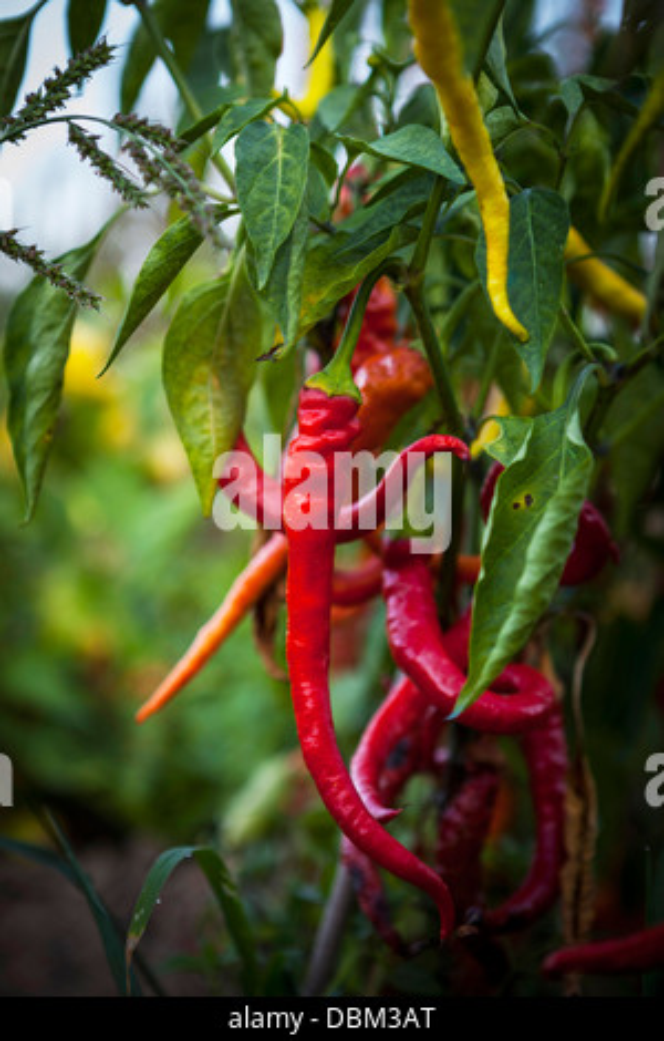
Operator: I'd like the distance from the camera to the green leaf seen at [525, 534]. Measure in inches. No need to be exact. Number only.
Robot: 15
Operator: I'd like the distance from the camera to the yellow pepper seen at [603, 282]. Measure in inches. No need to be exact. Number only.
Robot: 21
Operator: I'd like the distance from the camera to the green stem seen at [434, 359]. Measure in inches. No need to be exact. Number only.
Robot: 17
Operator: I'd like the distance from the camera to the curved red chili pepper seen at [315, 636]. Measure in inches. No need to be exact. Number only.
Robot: 17
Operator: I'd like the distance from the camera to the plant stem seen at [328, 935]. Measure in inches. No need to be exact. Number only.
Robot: 22
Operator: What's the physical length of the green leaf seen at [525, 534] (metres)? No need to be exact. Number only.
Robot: 0.10
